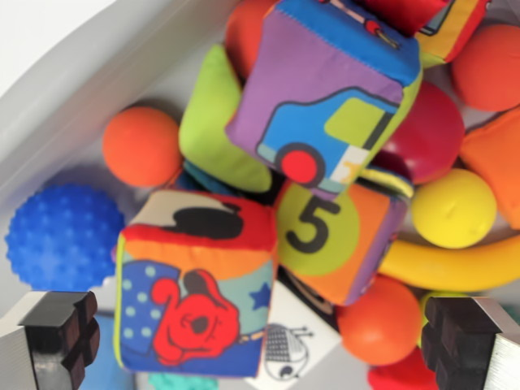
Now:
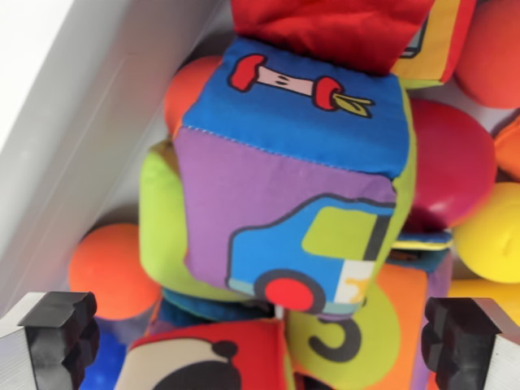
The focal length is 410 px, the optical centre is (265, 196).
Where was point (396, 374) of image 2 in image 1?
[345, 271]
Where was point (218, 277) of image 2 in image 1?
[252, 140]
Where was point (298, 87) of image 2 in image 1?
[355, 16]
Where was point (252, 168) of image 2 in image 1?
[312, 54]
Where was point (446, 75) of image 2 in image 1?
[449, 57]
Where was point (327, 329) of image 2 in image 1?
[303, 227]
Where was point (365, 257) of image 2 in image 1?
[364, 146]
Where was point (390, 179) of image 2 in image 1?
[402, 86]
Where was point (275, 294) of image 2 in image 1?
[288, 165]
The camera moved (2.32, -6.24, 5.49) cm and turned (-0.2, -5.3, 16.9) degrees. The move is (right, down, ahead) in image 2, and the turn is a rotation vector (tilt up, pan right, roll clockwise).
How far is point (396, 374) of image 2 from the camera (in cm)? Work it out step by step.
In image 1: (345, 271)
Lens distortion: small
Without the rotation = (345, 271) rotated by (0.2, 5.3, -16.9) degrees = (403, 239)
Disparity in y = 239 - 374 = -135 px
Pixels from centre = 239 - 196 = 43 px
Depth = (focal length · move down - pixels from centre · move ahead) / disparity = (410 · (-6.24) - 43 · 5.49) / (-135) = (-2558.4 - 236.07) / (-135) = -2794.47 / (-135) = 20.7 cm
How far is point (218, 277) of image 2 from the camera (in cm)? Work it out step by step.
In image 1: (252, 140)
Lens distortion: small
Without the rotation = (252, 140) rotated by (0.2, 5.3, -16.9) degrees = (273, 139)
Disparity in y = 139 - 277 = -138 px
Pixels from centre = 139 - 196 = -57 px
Depth = (focal length · move down - pixels from centre · move ahead) / disparity = (410 · (-6.24) - (-57) · 5.49) / (-138) = (-2558.4 - (-312.93)) / (-138) = -2245.47 / (-138) = 16.3 cm
